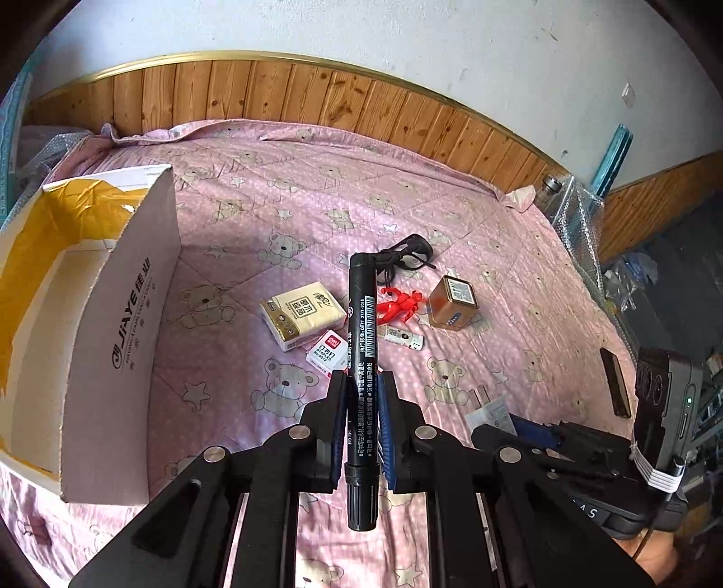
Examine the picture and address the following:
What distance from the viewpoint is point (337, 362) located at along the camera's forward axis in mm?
265

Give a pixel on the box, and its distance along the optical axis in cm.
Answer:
(122, 317), 15.2 cm

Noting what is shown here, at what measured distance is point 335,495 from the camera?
7.77 inches

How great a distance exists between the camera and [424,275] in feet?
1.337

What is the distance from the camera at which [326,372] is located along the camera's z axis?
0.266 m

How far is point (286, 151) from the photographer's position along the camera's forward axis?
0.530m

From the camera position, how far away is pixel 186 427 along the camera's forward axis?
0.630 feet

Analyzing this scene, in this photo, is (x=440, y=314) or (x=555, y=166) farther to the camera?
(x=555, y=166)

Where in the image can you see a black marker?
(363,362)

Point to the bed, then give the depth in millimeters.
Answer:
(316, 204), 439 millimeters

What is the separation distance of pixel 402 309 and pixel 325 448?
27.4 centimetres

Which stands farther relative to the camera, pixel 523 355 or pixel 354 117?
pixel 354 117

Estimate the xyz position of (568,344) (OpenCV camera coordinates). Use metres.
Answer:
(0.410, 0.074, 0.434)

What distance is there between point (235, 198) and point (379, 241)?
0.802 ft

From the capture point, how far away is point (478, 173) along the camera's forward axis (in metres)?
0.731

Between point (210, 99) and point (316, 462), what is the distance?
0.706 m

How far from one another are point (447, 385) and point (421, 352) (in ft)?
0.164

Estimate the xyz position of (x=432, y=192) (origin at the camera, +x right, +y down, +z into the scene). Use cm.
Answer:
(17.6, -28.0, 62.4)

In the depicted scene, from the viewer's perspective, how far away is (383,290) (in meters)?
0.357

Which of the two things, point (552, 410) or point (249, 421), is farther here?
point (552, 410)
